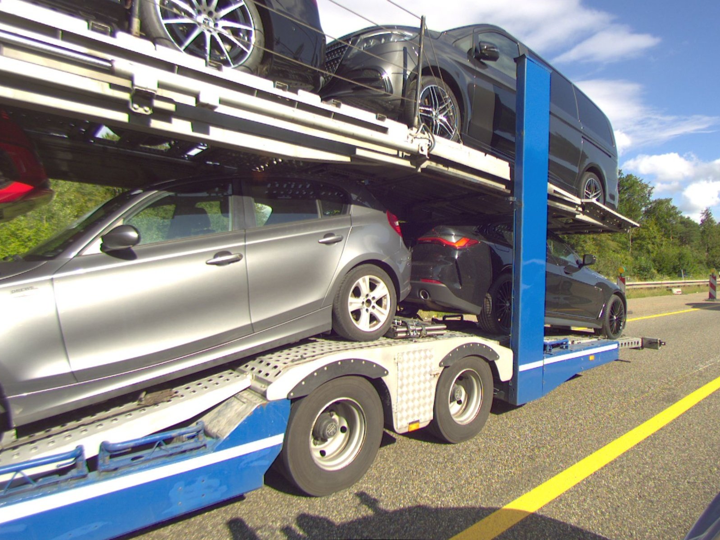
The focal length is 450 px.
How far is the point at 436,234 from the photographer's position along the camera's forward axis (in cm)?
463

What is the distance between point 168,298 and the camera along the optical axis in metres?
2.68

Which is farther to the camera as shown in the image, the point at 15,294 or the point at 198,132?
the point at 198,132

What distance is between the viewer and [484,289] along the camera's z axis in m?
4.49

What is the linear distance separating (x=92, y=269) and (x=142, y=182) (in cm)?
207

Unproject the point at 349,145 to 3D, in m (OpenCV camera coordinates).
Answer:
(-0.07, -0.87, 3.23)

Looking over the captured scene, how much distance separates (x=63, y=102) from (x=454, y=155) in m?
2.80

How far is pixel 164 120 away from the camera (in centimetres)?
248

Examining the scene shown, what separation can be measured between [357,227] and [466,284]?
1476mm

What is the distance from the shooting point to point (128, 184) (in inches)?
166

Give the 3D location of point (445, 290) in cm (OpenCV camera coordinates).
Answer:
(87, 20, 447)

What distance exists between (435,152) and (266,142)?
1363 mm

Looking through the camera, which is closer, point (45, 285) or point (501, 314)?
point (45, 285)

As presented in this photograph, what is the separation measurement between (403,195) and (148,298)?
13.8 feet

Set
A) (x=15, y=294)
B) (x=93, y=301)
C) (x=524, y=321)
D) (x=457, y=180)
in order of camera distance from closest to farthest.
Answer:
(x=15, y=294) → (x=93, y=301) → (x=457, y=180) → (x=524, y=321)

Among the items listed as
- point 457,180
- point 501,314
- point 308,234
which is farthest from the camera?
point 501,314

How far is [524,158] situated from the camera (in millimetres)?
4378

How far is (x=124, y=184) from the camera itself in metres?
4.23

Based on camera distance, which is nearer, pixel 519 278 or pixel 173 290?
pixel 173 290

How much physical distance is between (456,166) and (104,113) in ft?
8.91

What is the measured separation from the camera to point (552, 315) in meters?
4.46

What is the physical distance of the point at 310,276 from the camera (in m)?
3.26

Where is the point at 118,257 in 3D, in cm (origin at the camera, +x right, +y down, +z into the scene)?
(-136, -7, 258)
